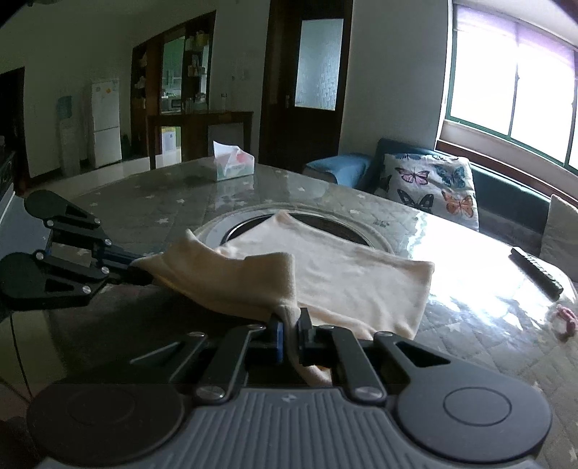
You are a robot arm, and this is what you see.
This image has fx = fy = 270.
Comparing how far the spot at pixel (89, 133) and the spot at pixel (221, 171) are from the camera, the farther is the spot at pixel (89, 133).
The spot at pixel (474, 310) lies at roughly twenty-nine centimetres from the camera.
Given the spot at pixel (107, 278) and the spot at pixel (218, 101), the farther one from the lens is the spot at pixel (218, 101).
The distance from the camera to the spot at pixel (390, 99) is one hundred seventy centimetres.
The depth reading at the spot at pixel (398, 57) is one hundred fifty centimetres.
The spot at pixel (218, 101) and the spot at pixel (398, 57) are one hundred ninety-six centimetres apart.
